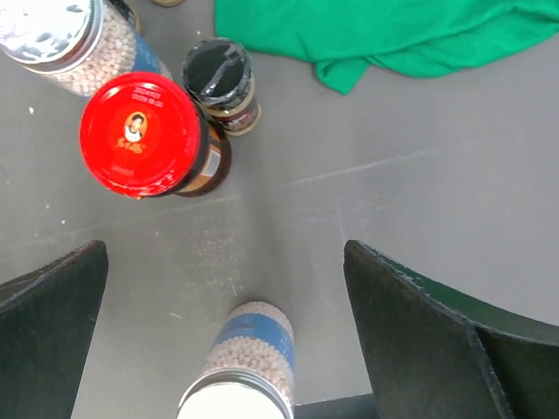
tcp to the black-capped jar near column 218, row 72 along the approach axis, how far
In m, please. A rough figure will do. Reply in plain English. The forward offset of the black-capped jar near column 218, row 72 from the gripper's fingertips along the approach axis is 0.12m.
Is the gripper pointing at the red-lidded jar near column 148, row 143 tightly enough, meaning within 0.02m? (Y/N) N
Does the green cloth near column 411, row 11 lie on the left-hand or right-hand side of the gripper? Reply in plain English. To grasp the green cloth near column 411, row 11, the jaws have to slide right.
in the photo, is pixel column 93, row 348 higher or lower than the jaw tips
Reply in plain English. In the photo, pixel column 93, row 348 appears lower than the jaw tips.
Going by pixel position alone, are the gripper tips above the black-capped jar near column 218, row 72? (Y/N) N.
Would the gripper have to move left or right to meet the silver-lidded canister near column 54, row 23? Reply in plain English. To bring the tool in line with the silver-lidded canister near column 54, row 23, nudge it left.
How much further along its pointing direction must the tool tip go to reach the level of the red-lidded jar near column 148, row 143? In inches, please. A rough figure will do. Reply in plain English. The forward offset of the red-lidded jar near column 148, row 143 from the gripper's fingertips along the approach axis is 3in.
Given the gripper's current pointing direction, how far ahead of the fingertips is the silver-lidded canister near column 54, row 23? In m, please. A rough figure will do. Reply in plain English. For the fingertips to be even with the silver-lidded canister near column 54, row 23, the arm must advance 0.11m.
